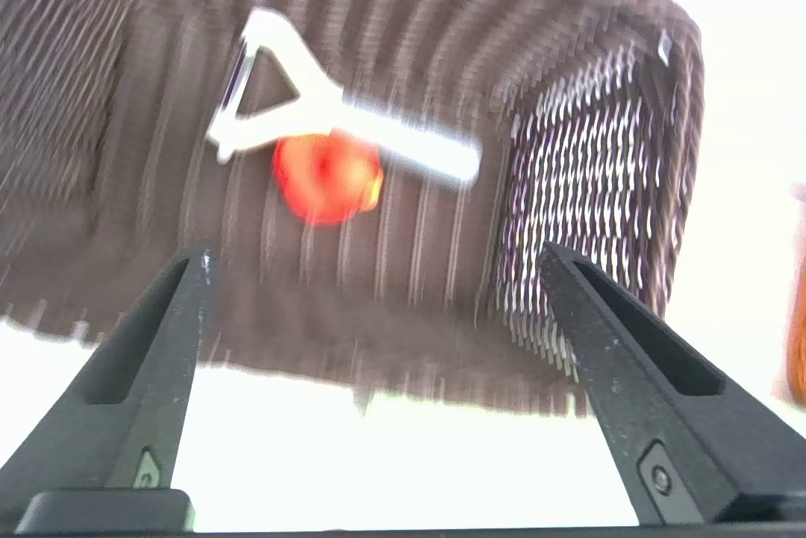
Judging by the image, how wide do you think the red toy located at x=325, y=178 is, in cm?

about 6.3 centimeters

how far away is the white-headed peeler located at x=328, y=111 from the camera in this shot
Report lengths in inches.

about 10.8 inches

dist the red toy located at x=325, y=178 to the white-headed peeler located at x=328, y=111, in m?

about 0.038 meters

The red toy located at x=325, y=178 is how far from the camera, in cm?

about 27.2 centimeters

